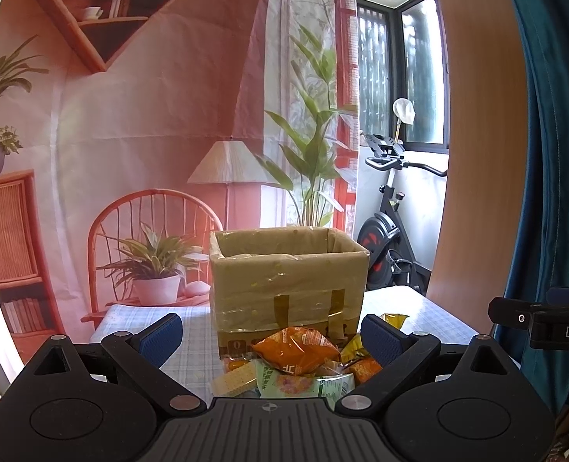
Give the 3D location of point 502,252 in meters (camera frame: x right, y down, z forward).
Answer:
(0.562, 0.045, 0.583)

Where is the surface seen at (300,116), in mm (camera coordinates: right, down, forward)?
(54, -367, 866)

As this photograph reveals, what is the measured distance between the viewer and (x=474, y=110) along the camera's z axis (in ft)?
2.08

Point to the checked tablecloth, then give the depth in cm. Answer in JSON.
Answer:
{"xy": [194, 335], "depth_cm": 59.2}

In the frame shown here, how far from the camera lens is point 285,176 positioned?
2.917 feet

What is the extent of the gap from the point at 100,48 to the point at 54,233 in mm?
509

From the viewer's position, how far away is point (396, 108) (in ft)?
6.25

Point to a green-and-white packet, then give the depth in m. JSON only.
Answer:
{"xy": [303, 384], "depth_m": 0.354}

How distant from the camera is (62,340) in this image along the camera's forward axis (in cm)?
7.3

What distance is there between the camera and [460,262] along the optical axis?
0.74 meters

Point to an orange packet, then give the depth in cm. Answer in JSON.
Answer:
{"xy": [295, 355], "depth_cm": 37.2}

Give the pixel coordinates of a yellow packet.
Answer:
(392,319)

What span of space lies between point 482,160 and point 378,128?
1693 millimetres

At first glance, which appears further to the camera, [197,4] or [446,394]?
[197,4]

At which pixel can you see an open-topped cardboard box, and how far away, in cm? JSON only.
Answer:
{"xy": [289, 285], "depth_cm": 49.6}

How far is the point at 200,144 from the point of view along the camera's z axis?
0.73 meters

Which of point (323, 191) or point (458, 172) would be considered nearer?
point (458, 172)

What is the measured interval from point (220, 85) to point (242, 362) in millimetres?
700

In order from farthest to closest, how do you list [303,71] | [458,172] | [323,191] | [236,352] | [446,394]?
[323,191] → [303,71] → [458,172] → [236,352] → [446,394]

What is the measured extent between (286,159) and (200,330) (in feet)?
1.84

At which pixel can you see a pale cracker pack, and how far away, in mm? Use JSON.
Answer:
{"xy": [235, 380], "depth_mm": 431}

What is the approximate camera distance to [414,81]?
1899 mm

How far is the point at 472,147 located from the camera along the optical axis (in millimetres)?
669
